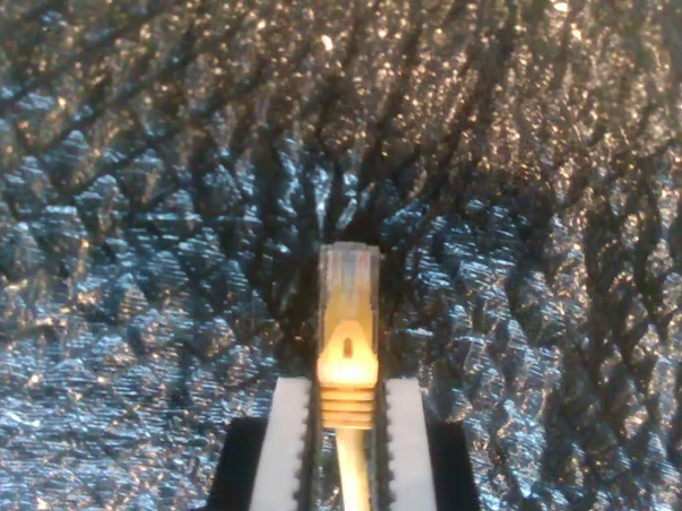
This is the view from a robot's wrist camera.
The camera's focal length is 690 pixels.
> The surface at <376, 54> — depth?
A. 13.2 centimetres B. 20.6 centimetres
A.
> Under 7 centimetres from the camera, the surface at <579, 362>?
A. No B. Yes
A.
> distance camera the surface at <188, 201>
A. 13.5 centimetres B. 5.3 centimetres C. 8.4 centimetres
A.
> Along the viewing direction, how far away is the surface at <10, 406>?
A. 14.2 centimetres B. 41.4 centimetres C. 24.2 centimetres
A.
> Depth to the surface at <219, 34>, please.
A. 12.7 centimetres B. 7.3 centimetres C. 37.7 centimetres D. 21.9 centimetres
A.
